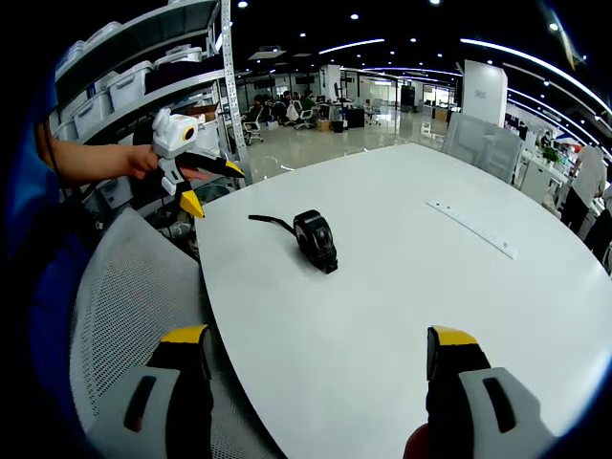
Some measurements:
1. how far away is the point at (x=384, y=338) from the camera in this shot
24.6 centimeters
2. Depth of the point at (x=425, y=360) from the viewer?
20.8 centimeters
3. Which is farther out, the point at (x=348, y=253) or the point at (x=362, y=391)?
the point at (x=348, y=253)
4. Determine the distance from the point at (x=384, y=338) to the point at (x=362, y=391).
8.3 centimeters
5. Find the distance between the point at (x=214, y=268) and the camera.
37.7 centimeters
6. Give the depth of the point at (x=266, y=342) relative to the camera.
25.6 centimeters
